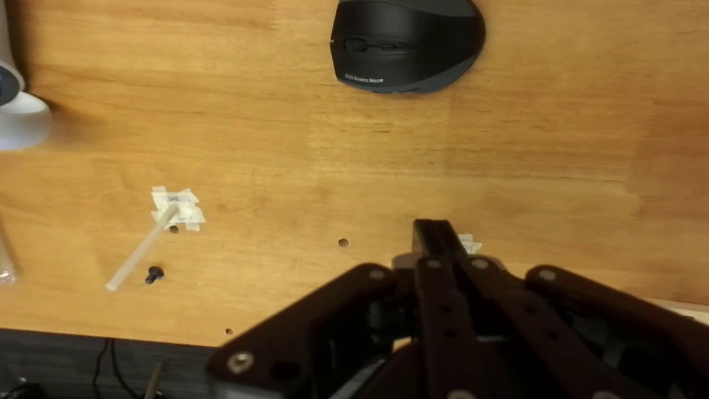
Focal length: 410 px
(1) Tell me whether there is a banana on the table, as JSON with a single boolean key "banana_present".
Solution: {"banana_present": false}
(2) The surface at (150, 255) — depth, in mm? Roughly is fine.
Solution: 399
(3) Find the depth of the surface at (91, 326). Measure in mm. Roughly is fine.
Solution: 453
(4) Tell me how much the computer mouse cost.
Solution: I can't tell what the mouse cost from the photo.
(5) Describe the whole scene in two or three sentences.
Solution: A wooden tabletop is seen from above, with a black computer mouse near the top and a thin, pale stick standing out from a patch of white tape on the left. A small dark screw-like piece lies near the stick, and part of a white device shows at the left edge. The dark gripper reaches in from the bottom, and some dark floor with a cable is visible at the lower left.
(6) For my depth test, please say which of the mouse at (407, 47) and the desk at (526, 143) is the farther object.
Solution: desk
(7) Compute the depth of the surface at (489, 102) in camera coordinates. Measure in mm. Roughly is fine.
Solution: 302
